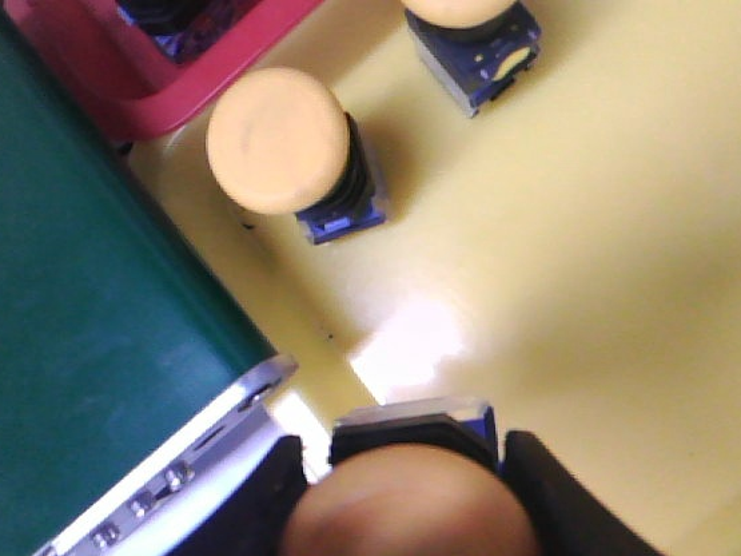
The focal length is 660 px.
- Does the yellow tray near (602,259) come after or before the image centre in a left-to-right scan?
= after
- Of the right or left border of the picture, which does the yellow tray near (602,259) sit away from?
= left
